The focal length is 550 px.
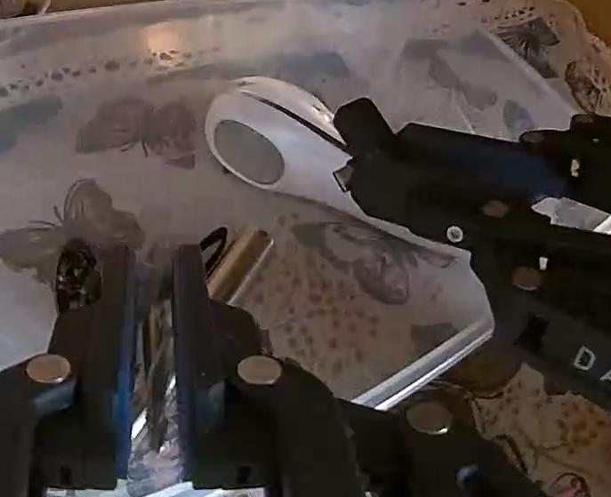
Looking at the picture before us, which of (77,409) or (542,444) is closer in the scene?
(77,409)

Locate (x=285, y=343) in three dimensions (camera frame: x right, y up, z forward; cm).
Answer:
(-0.6, -3.5, 19.9)

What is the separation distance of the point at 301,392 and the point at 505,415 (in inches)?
6.38

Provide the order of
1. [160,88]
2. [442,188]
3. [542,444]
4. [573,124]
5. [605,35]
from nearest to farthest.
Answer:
[442,188]
[573,124]
[542,444]
[160,88]
[605,35]

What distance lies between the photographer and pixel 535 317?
108 mm

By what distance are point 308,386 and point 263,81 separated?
0.537 feet

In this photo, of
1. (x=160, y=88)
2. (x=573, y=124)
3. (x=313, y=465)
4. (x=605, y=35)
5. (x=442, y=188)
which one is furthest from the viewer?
(x=605, y=35)

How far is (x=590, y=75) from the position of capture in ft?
1.32

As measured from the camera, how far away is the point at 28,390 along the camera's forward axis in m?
0.07

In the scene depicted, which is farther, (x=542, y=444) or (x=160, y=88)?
(x=160, y=88)

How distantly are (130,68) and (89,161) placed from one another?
0.07 meters

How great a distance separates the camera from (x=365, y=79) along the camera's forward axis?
0.32 metres

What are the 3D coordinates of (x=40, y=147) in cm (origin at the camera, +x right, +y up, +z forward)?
(-11.3, 4.2, 21.2)

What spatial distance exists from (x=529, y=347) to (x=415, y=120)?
0.720ft

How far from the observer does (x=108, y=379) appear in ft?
0.26

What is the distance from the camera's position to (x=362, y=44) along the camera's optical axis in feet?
1.11

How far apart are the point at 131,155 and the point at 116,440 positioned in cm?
17.7

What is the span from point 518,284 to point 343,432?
0.06 metres

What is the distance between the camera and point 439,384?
0.684ft

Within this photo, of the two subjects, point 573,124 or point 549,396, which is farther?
point 549,396

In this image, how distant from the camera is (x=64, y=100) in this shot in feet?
0.75

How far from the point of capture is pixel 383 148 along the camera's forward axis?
16.1 centimetres

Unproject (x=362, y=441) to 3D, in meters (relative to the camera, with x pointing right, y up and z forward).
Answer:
(0.010, -0.030, 0.081)
